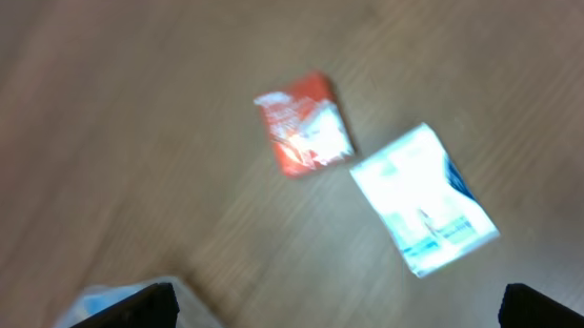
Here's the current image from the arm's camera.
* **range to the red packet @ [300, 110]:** 333 mm
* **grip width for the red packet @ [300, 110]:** 70 mm
